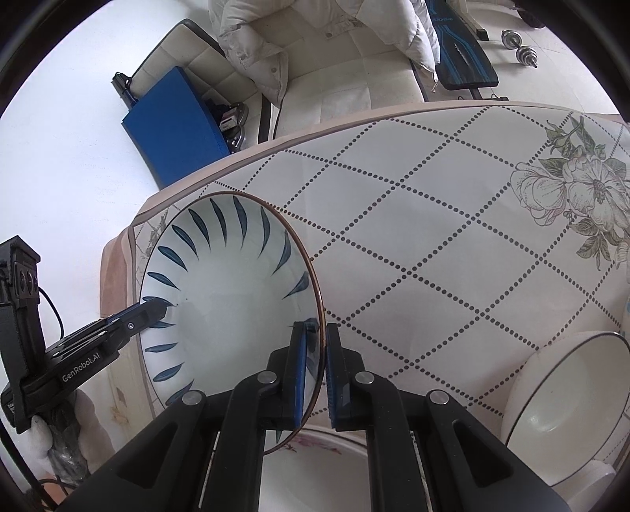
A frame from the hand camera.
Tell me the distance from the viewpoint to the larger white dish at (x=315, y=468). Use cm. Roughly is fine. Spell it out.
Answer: seventeen centimetres
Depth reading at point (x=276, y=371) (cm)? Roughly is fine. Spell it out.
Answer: nine centimetres
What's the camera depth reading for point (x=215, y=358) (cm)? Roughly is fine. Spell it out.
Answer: seventeen centimetres
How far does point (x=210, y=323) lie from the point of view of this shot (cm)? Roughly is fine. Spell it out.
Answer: eighteen centimetres
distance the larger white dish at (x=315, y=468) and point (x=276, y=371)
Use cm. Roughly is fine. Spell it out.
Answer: seventeen centimetres
